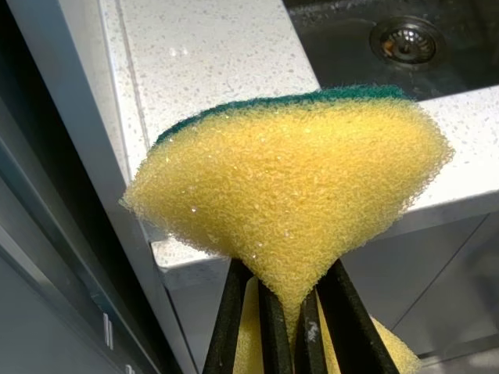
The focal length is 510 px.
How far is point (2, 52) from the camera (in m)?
0.209
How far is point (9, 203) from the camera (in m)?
0.232
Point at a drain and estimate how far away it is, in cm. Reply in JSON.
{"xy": [405, 39], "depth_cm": 74.6}
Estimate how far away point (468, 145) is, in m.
0.394
